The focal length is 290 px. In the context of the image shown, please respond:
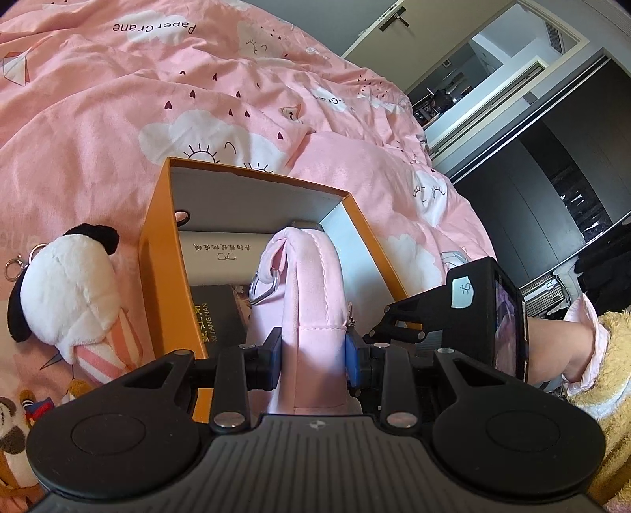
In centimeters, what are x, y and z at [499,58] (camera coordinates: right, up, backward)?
(304.0, 340.9, -329.1)

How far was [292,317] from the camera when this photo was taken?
132 mm

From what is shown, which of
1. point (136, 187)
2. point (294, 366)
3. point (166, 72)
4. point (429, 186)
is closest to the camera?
point (294, 366)

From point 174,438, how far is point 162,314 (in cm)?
15.3

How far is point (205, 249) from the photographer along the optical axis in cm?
27.4

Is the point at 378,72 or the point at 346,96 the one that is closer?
the point at 346,96

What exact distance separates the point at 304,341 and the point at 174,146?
0.299m

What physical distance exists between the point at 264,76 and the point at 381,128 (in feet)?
1.470

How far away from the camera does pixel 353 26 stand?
1.537 meters

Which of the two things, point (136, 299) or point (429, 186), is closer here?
point (136, 299)

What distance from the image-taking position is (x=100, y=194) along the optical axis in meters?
0.221

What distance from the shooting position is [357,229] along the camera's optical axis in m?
0.329

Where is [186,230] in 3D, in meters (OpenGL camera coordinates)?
(-0.128, 0.033, -0.271)

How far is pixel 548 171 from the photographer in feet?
4.647

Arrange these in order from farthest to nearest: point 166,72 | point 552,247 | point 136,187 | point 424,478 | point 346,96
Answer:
point 552,247
point 346,96
point 166,72
point 136,187
point 424,478

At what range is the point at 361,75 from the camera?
1.030 metres

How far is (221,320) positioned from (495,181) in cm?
205.6

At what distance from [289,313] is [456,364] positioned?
0.251 feet

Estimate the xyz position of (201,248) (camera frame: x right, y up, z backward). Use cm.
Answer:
(-11.1, 1.5, -27.1)

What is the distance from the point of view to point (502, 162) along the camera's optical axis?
165.5 centimetres

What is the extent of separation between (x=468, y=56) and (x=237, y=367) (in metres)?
6.238

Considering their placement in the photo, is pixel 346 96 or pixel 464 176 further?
pixel 464 176

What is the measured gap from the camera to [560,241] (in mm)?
1356
